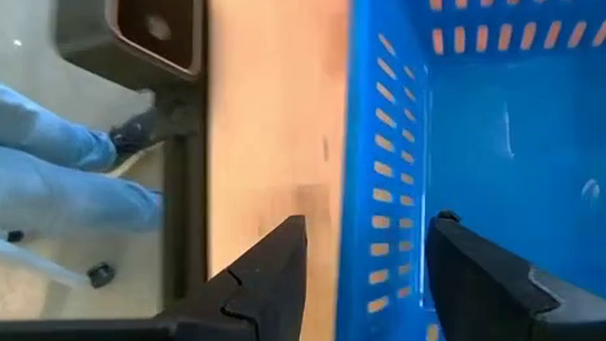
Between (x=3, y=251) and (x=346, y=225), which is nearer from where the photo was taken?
(x=346, y=225)

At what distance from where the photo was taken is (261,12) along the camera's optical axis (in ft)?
0.590

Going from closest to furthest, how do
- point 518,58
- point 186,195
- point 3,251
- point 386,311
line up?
point 386,311 → point 518,58 → point 186,195 → point 3,251

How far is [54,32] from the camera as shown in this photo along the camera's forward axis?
14.6 cm

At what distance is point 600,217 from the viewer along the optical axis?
0.418 feet

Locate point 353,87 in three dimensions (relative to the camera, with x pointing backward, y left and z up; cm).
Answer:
(-10.1, -1.2, 2.0)

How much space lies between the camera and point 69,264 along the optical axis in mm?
1199

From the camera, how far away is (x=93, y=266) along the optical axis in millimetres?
1168

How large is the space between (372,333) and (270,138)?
90 mm

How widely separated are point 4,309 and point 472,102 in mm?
1502

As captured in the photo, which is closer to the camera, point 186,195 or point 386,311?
point 386,311

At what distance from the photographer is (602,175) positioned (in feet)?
0.421

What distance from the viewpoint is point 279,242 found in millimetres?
87

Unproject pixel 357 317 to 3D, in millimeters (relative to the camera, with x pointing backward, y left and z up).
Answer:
(-96, -13, -34)

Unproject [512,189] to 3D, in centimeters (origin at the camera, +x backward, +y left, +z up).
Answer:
(-13.7, -7.1, -0.6)

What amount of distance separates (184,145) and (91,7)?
6.3cm

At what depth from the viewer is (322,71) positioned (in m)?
0.166

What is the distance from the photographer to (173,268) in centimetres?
17.6

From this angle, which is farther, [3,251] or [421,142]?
[3,251]

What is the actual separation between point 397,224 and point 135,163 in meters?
1.081

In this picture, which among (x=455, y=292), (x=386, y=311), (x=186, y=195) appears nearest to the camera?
(x=455, y=292)

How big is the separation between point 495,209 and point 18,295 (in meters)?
1.452

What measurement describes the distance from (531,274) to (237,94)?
0.448 feet
